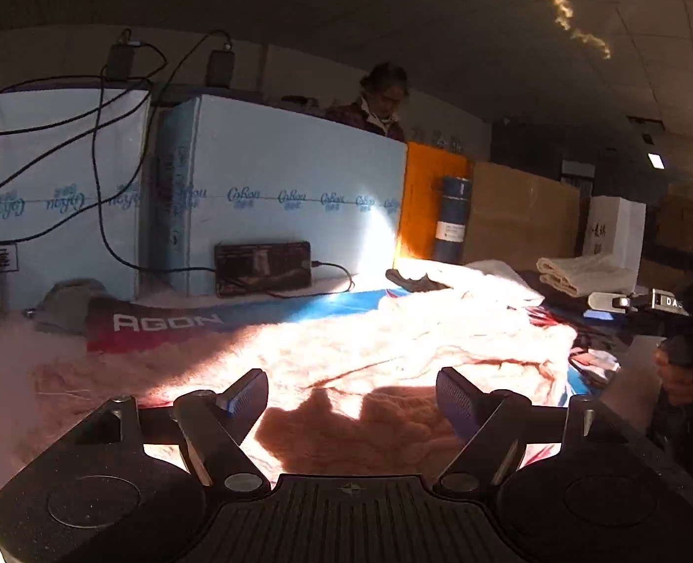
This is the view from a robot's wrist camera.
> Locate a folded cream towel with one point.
(584,276)
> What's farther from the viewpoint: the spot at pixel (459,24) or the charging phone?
The spot at pixel (459,24) is the farther one.
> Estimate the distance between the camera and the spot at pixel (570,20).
Estimated at 1965 mm.
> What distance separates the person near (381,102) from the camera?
The depth is 1426 mm.
